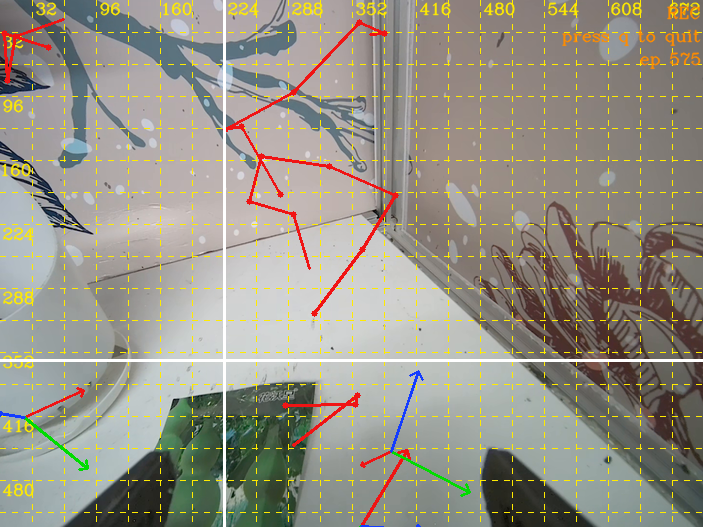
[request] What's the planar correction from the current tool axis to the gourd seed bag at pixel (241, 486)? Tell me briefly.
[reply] Slide 5.2cm left and 11.2cm down.
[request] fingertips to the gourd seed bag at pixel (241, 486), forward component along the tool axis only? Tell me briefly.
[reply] Estimated 6.8cm.
